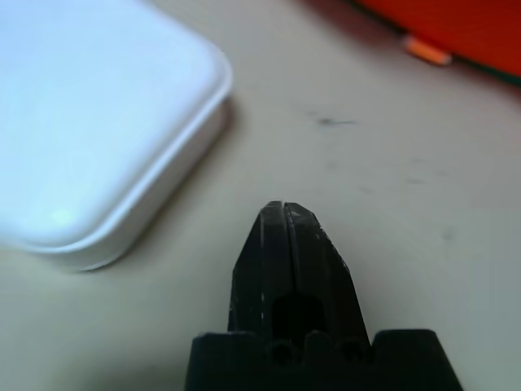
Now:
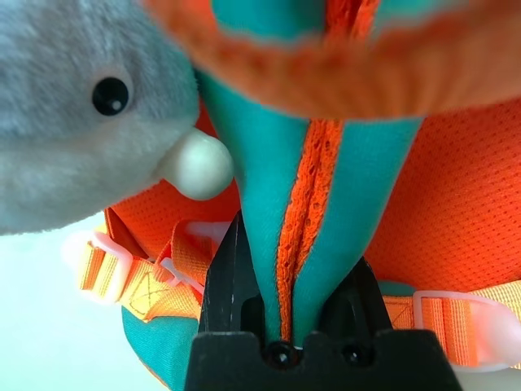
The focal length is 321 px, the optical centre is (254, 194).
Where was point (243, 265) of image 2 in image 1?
moved
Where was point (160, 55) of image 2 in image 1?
out of view
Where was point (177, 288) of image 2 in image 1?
out of view
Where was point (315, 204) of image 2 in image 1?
out of view
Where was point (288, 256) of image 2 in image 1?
moved
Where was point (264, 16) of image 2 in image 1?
out of view
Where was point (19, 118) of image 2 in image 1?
out of view
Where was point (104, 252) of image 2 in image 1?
out of view
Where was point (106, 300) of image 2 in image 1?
out of view
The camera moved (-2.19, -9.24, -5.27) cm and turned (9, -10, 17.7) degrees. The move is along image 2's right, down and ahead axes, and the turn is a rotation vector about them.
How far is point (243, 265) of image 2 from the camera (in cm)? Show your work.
Same point in image 1: it moved, so can't triangulate
Depth by eye ≈ 8.4 cm
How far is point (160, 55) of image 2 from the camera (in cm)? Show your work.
Same point in image 1: out of view, so can't triangulate
Depth by eye ≈ 6.1 cm
